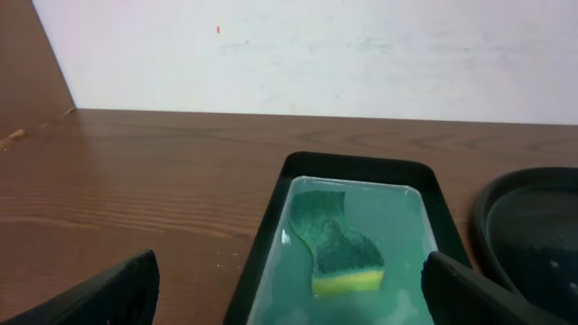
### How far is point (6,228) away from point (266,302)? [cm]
32.6 cm

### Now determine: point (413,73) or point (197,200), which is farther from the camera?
point (413,73)

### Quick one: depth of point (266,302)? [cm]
25.6 cm

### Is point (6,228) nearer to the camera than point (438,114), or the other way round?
point (6,228)

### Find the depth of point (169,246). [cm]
31.5 cm

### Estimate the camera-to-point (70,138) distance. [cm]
53.8 cm

